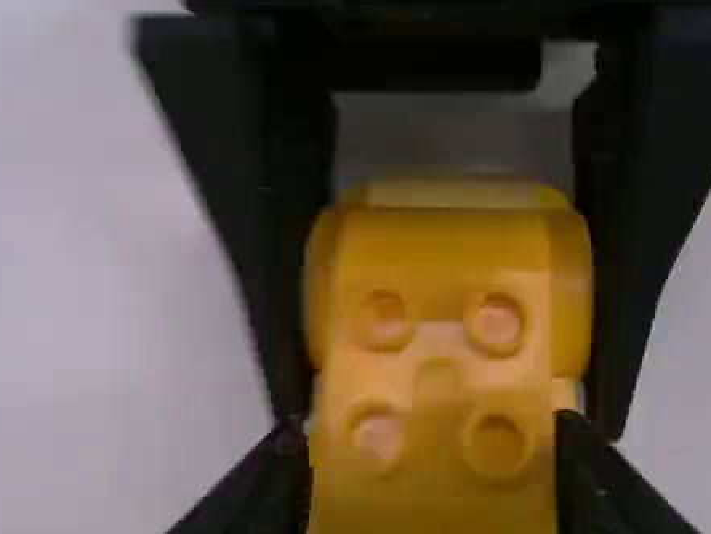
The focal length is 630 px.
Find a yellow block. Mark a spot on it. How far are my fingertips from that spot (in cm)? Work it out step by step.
Where the fingertips would meet: at (428, 448), depth ~ 9.5 cm
Yellow block: at (449, 291), depth ~ 9.3 cm
Ahead = object depth - fingertip depth = 9.3 - 9.5 = -0.2 cm
Right of the fingertips ~ 0.3 cm
Down from the fingertips ~ -2.4 cm
Distance = sqrt(ahead**2 + right**2 + down**2) = sqrt((-0.2)**2 + 0.3**2 + (-2.4)**2) = 2.4 cm
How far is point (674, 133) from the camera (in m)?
0.095
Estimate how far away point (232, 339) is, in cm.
14.8
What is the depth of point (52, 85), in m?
0.177
